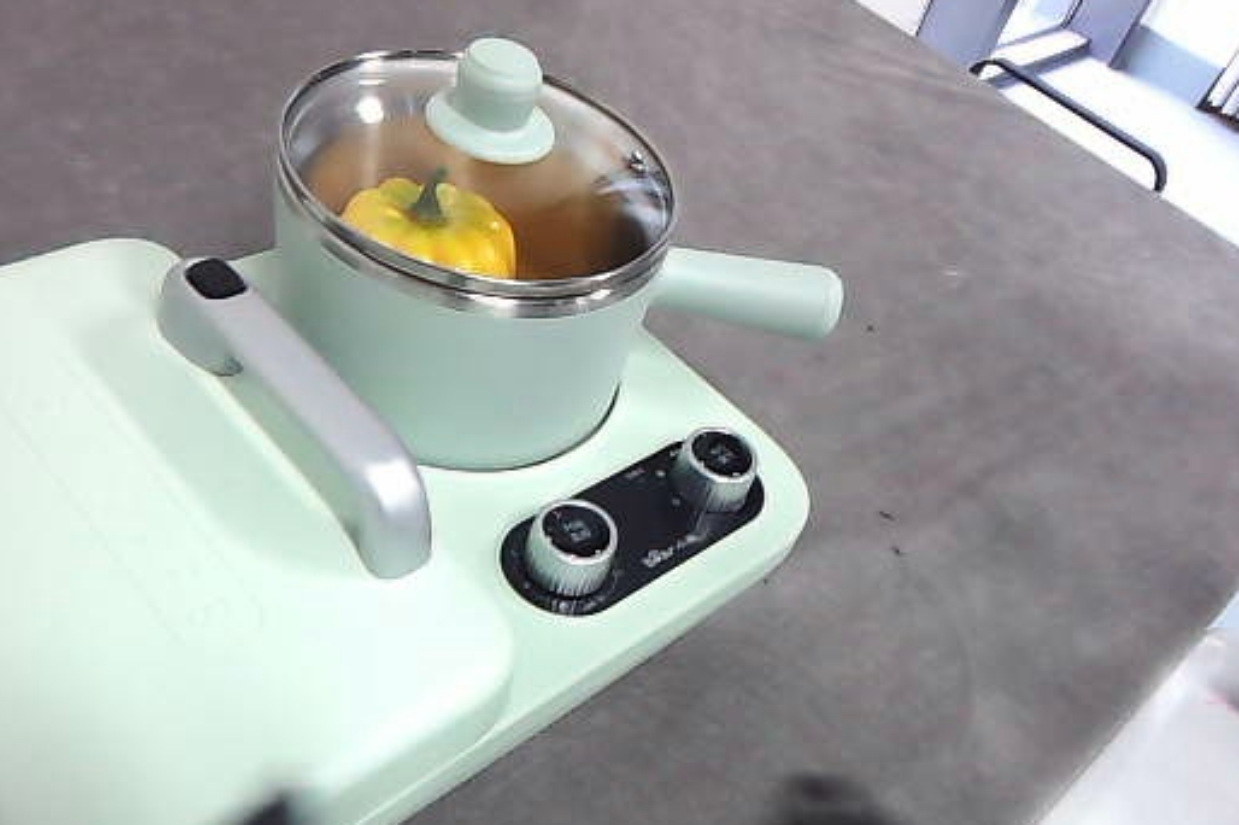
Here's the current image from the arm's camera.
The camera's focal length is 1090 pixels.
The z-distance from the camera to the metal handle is 35.0 centimeters.
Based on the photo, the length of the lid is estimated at 15.2 centimeters.
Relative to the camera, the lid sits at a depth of 39.7 centimeters.
